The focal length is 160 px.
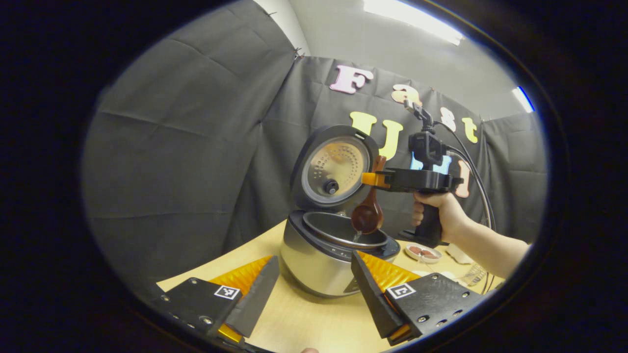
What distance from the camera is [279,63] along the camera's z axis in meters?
0.812

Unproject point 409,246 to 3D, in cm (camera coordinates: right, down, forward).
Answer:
(49.9, 39.9, 63.1)

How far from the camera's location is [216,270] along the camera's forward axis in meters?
0.224

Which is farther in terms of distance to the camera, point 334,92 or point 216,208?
point 334,92

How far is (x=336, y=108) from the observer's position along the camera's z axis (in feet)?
2.985

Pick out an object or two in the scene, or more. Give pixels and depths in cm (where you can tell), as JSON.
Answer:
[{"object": "inner pot", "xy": [343, 230], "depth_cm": 43.1}, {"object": "silver rice cooker", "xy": [319, 262], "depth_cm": 22.9}, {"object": "table", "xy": [304, 323]}, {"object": "spoon", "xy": [368, 215]}]

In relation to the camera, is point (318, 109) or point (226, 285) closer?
point (226, 285)

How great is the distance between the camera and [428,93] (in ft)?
2.747

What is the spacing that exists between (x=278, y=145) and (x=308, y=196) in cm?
55.5

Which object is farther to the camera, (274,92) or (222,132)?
(274,92)

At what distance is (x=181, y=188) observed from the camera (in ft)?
1.534

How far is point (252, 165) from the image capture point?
829mm

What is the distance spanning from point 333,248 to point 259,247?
25.9cm

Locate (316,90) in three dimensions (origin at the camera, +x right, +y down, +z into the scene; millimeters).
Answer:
(23, -684, 915)

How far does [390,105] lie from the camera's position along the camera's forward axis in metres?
0.883

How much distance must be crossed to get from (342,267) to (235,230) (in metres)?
0.774

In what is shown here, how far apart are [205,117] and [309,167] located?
53.3cm

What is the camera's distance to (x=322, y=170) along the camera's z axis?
16.09 inches
